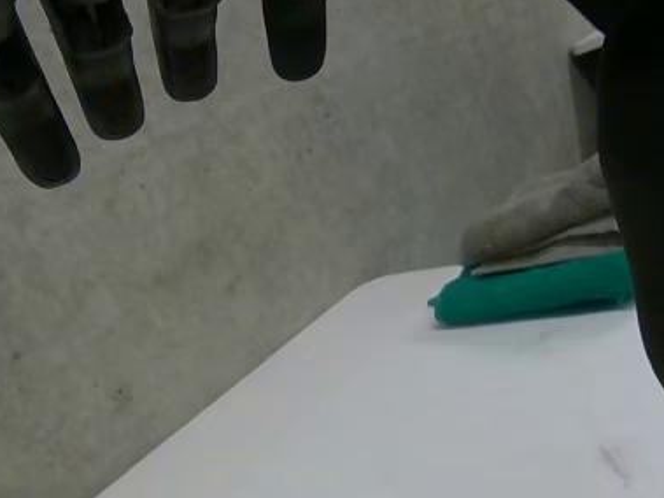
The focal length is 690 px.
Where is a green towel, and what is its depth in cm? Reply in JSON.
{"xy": [593, 283], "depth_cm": 61.4}
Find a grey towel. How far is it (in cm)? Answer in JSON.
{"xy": [558, 218], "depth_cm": 65.3}
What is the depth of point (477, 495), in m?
0.455
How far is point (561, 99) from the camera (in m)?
1.597
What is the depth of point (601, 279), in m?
0.608
